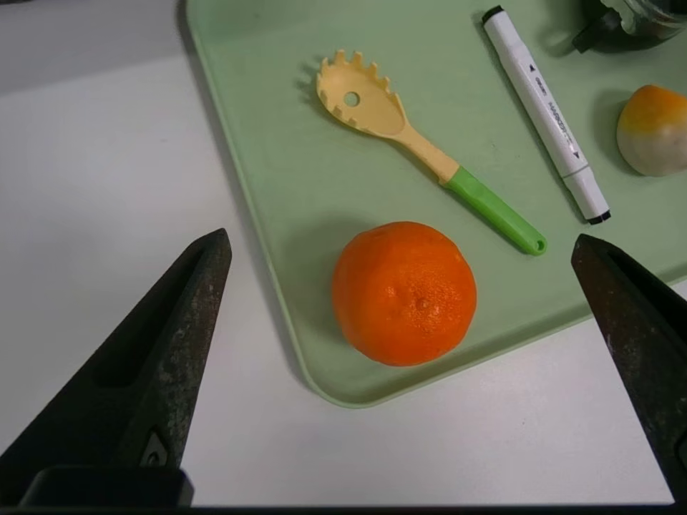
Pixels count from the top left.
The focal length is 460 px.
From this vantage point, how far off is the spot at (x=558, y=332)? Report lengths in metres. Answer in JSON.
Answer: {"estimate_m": 0.290}
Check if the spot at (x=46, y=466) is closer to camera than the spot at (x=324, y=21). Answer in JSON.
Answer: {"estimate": true}
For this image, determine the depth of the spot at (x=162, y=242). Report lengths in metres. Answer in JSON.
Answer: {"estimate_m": 0.261}
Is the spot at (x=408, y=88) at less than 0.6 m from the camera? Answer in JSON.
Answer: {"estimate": true}
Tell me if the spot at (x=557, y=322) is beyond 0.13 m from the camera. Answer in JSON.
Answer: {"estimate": true}
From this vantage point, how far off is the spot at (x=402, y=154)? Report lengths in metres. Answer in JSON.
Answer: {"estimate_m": 0.283}
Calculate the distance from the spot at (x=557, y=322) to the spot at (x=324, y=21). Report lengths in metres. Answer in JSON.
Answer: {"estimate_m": 0.239}
